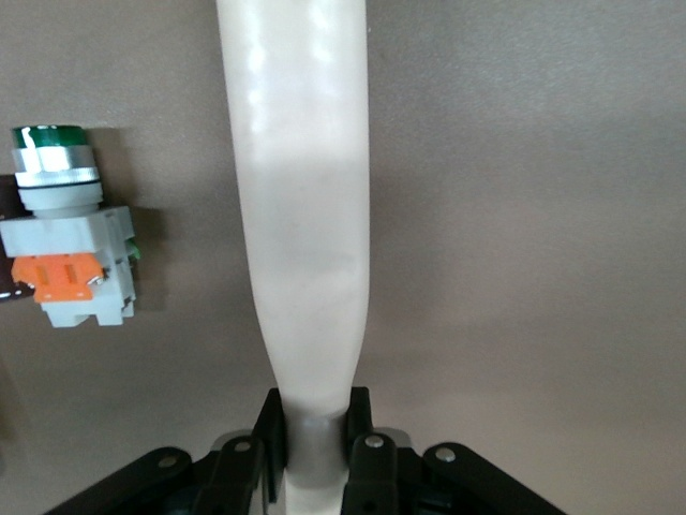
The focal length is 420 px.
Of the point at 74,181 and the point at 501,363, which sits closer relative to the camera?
the point at 74,181

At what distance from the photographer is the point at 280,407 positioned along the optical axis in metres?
0.142

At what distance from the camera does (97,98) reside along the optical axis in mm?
165

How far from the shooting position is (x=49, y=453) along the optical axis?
219 mm

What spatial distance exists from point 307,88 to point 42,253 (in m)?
0.119

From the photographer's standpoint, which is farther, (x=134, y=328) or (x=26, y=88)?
(x=134, y=328)

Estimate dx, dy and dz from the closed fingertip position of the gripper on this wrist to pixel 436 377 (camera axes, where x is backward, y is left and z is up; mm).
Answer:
(-31, -54, 4)

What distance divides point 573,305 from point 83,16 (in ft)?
0.757

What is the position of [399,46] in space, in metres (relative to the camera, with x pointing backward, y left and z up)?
(-0.155, -0.020, 0.080)

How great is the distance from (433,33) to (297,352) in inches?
4.91

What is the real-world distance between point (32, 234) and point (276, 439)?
4.53 inches

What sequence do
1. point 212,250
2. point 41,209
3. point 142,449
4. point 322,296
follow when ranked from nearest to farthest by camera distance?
point 322,296
point 41,209
point 212,250
point 142,449

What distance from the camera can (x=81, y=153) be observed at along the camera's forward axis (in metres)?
0.157

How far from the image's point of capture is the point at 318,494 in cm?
14.3

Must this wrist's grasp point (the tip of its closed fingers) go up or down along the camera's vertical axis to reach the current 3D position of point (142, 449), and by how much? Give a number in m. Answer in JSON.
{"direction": "down", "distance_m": 0.039}

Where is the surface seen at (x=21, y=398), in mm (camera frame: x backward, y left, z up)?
(-211, 166, -71)

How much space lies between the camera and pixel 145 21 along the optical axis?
15.5 cm

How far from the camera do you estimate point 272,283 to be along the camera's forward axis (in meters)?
0.126

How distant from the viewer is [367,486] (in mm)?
91

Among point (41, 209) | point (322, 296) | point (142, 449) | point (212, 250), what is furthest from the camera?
point (142, 449)

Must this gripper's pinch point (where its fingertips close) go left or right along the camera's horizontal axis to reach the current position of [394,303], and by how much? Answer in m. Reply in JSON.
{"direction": "right", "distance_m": 0.033}

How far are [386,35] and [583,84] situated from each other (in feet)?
0.252

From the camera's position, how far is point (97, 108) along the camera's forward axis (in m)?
0.166

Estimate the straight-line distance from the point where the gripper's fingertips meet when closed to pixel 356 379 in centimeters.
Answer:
3.8

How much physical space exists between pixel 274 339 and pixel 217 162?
81mm

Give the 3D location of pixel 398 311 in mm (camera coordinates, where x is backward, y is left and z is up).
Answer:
(-186, -24, -24)

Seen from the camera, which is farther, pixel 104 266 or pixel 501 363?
pixel 501 363
